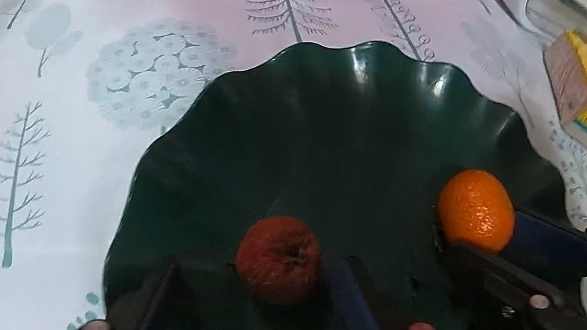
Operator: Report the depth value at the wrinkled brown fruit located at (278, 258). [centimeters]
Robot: Roughly 11.3 cm from the viewpoint.
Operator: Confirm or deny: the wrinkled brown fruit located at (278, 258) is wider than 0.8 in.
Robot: yes
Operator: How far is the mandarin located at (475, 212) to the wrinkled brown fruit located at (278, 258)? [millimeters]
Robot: Around 84 mm.
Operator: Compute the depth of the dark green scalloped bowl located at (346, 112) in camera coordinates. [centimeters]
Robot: About 16.5 cm.
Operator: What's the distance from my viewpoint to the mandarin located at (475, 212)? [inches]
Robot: The depth is 4.7 in.
